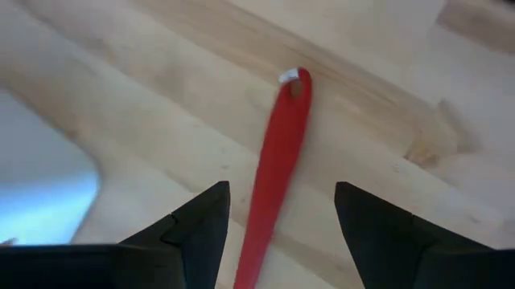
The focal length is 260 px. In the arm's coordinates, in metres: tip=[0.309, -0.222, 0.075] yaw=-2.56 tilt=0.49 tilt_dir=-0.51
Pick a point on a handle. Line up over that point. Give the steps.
Handle: at (282, 152)
Where the gripper would land: (298, 184)
Error right in the image ≈ -0.008 m
Error up in the image ≈ 0.020 m
Image right, in the arm's axes = (cos(yaw), sin(yaw)) = (cos(-2.56), sin(-2.56)) = (-0.836, -0.549)
Image up, in the arm's axes = (-sin(yaw), cos(yaw)) = (0.549, -0.836)
Move = error right × image right + error up × image up = -0.008 × (-0.836, -0.549) + 0.020 × (0.549, -0.836) = (0.018, -0.012) m
Goal = tip + move = (0.309, -0.222) + (0.018, -0.012) = (0.327, -0.234) m
Distance to move = √(0.018² + (-0.012)²) = 0.022 m
Lined up already (within 0.02 m)? 0.022 ≥ 0.02, so no
